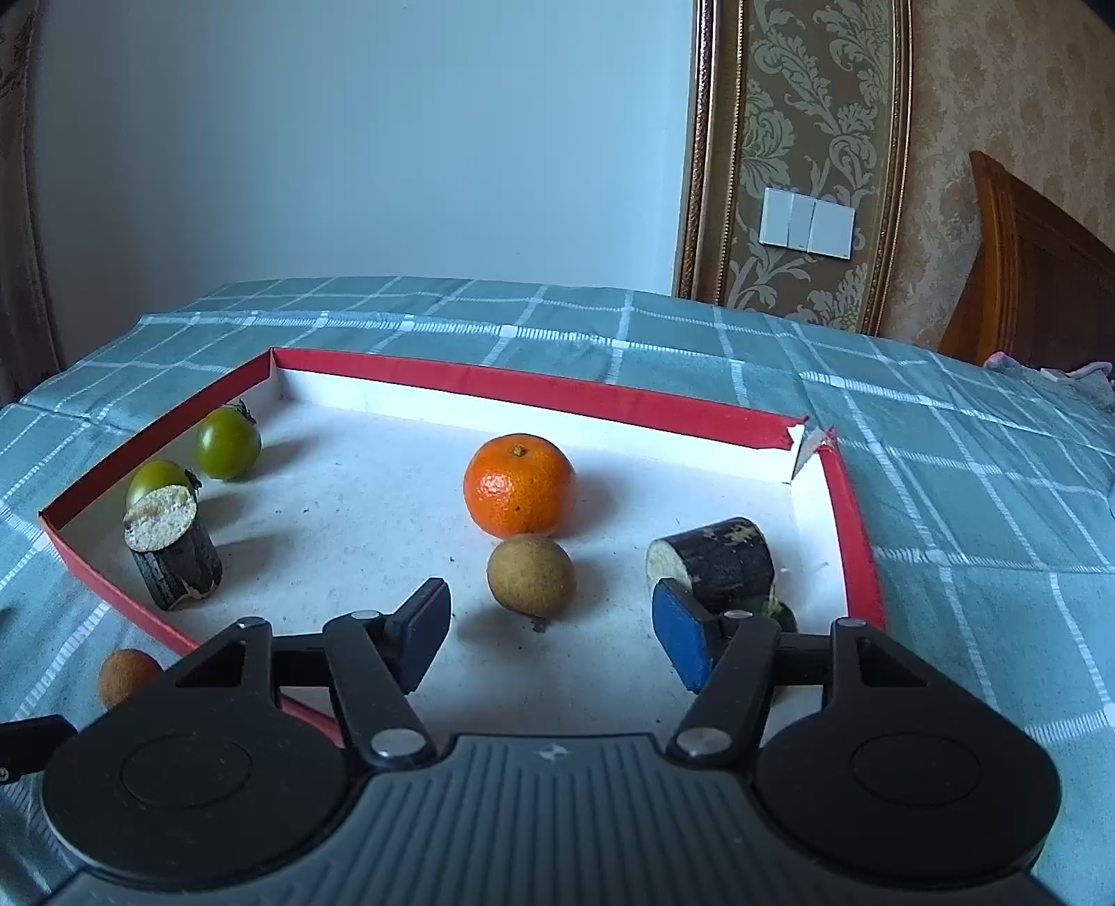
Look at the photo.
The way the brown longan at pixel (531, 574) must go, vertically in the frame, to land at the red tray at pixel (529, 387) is up.
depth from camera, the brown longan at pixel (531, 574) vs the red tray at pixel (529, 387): closer
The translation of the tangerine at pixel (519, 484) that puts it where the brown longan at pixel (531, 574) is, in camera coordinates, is 0.5 cm to the right, 2.7 cm down and 2.7 cm back.
